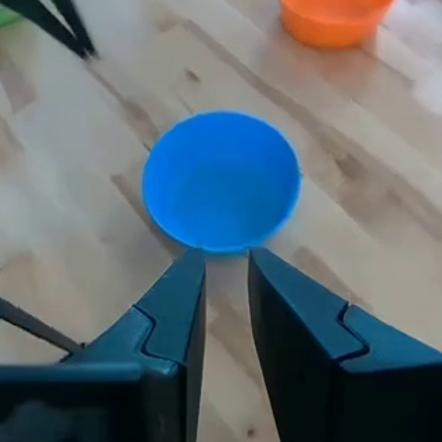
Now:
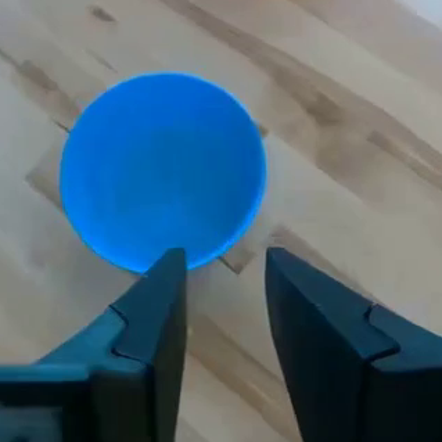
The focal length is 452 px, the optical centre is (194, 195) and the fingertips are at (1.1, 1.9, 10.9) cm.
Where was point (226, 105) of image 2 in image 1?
[276, 142]
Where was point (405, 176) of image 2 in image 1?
[411, 226]
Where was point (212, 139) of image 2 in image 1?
[260, 171]
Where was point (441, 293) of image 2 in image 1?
[433, 321]
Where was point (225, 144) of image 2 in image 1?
[269, 176]
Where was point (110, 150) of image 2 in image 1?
[181, 165]
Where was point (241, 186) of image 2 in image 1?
[274, 205]
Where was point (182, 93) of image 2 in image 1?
[243, 131]
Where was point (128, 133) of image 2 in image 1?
[196, 156]
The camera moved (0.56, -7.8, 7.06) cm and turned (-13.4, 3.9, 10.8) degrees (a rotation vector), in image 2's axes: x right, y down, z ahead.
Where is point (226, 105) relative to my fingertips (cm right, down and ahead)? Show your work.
In image 1: (276, 142)
Lens distortion: small
Corrected for the turn = (276, 142) rotated by (13.4, -3.9, -10.8) degrees = (226, 19)
Parallax in y = 19 - 105 = -86 px
Pixels from centre = 19 - 195 = -176 px
Depth = (focal length × move down - pixels from centre × move ahead) / parallax = (452 × (-7.8) - (-176) × 7.06) / (-86) = (-3525.6 - (-1242.56)) / (-86) = -2283.04 / (-86) = 26.5 cm
Right of the camera = (x - centre x) × depth / focal length = (226 - 194) × 26.5 / 452 = 1.9 cm
Down from the camera = (y - centre y) × depth / focal length = (105 - 195) × 26.5 / 452 = -5.3 cm
Offset = (right, down, depth) - fingertips = (1.9, -5.3, 26.5) - (1.1, 1.9, 10.9) = (0.8, -7.2, 15.6) cm
Would the fingertips close on that exact spot? no
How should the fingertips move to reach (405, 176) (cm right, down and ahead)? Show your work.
In image 1: (411, 226)
Lens distortion: small
Corrected for the turn = (411, 226) rotated by (13.4, -3.9, -10.8) degrees = (371, 82)
Parallax in y = 82 - 176 = -94 px
Pixels from centre = 82 - 195 = -113 px
Depth = (focal length × move down - pixels from centre × move ahead) / parallax = (452 × (-7.8) - (-113) × 7.06) / (-94) = (-3525.6 - (-797.78)) / (-94) = -2727.82 / (-94) = 29.0 cm
Right of the camera = (x - centre x) × depth / focal length = (405 - 194) × 29.0 / 452 = 13.5 cm
Down from the camera = (y - centre y) × depth / focal length = (176 - 195) × 29.0 / 452 = -1.2 cm
Offset = (right, down, depth) - fingertips = (13.5, -1.2, 29.0) - (1.1, 1.9, 10.9) = (12.4, -3.1, 18.1) cm
Would the fingertips close on that exact spot? no
